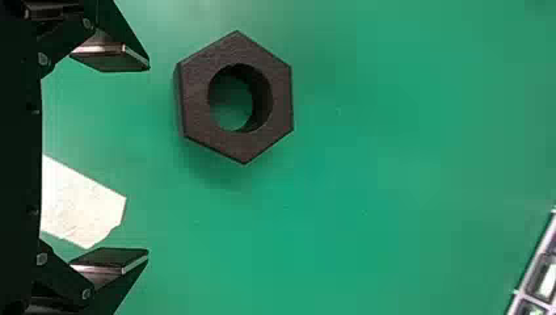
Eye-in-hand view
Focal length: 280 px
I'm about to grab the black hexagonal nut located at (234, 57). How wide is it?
8.5 cm.
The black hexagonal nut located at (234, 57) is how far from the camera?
20.2 cm.
